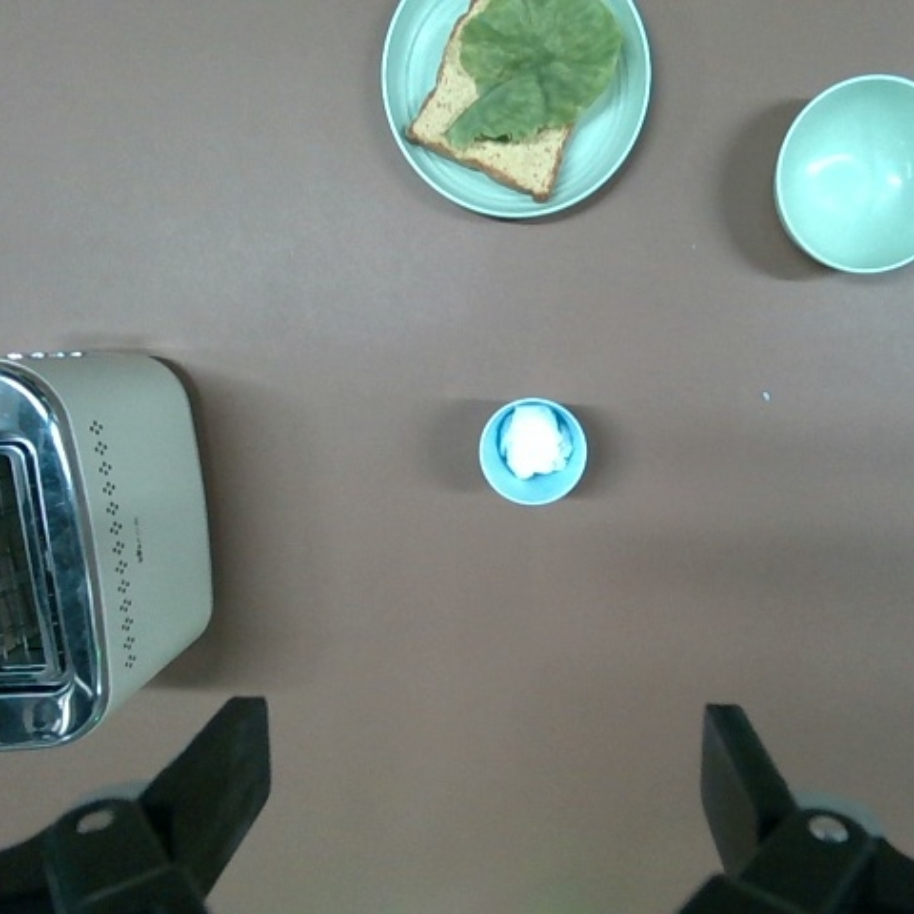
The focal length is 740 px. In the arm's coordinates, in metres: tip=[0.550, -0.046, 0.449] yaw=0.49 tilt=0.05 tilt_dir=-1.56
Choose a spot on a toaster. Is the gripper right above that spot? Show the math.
Toaster: pixel (63, 551)
Where the gripper would land: (531, 476)
Offset right in the image ≈ -0.284 m
Offset up in the image ≈ -0.020 m
Image right, in the arm's axes = (cos(yaw), sin(yaw)) = (cos(0.49), sin(0.49)) = (0.882, 0.471)
Image up, in the arm's axes = (-sin(yaw), cos(yaw)) = (-0.471, 0.882)
Move = offset right × image right + offset up × image up = -0.284 × (0.882, 0.471) + (-0.020) × (-0.471, 0.882) = (-0.241, -0.151) m
Goal = tip + move = (0.550, -0.046) + (-0.241, -0.151) = (0.309, -0.197) m
Distance to move = √((-0.241)² + (-0.151)²) = 0.284 m
Lined up (within 0.02 m)? 0.284 ≥ 0.02, so no
